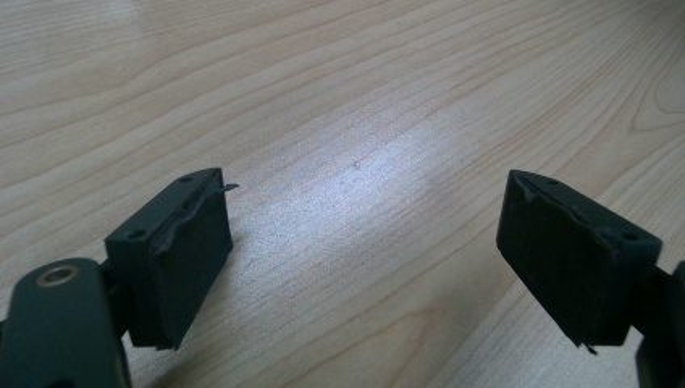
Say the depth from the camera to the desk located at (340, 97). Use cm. 14 centimeters
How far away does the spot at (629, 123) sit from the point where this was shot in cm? 17 centimeters
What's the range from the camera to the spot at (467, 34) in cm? 17 centimeters
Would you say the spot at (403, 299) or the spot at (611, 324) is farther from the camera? the spot at (403, 299)
